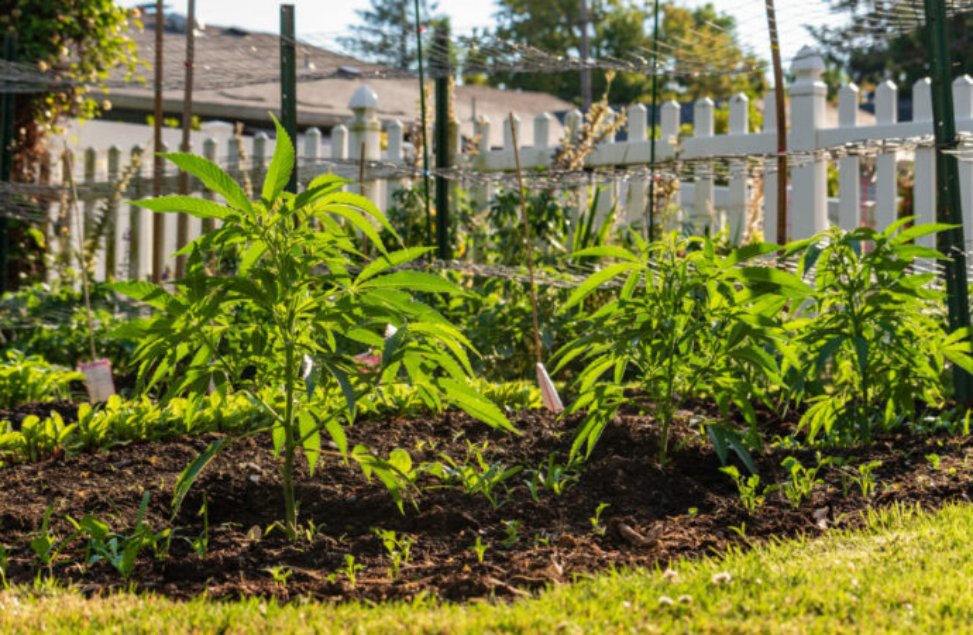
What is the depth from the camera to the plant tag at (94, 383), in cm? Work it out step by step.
Edges: (94, 360), (104, 402)
Actual span parallel to the image plane ≈ 20.8 cm
Apparent span = √((104 − 94)² + (402 − 360)²) = 43 px
Focal length ≈ 1010 px
Distance from the camera = focal length × actual span ÷ apparent span = 1010 × 20.8 ÷ 43 = 488.6 cm
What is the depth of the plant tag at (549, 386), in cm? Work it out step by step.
Edges: (536, 363), (558, 413)
Actual span parallel to the image plane ≈ 23.4 cm
Apparent span = √((558 − 536)² + (413 − 363)²) = 55 px
Distance from the camera = focal length × actual span ÷ apparent span = 1010 × 23.4 ÷ 55 = 429.7 cm
